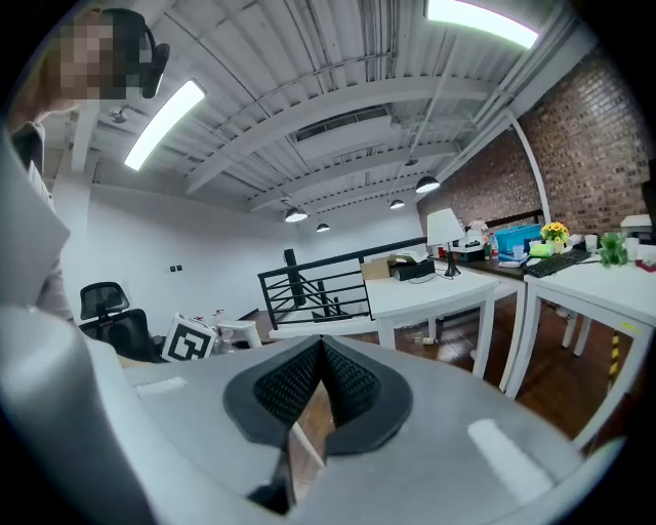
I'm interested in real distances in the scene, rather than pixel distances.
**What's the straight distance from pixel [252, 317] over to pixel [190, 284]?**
5.4ft

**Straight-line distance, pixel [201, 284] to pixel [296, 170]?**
10.2ft

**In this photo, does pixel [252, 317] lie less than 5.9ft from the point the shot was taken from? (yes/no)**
No

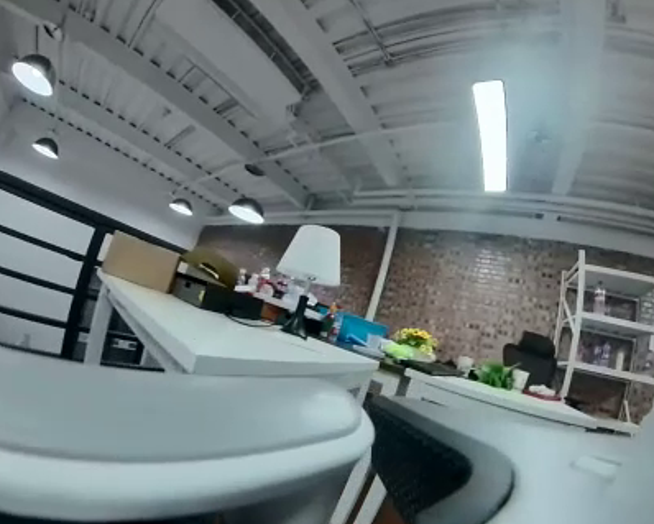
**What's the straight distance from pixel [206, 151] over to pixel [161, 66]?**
6.1ft

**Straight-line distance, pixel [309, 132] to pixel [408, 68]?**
4.3ft

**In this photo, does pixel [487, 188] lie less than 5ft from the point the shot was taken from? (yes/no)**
No

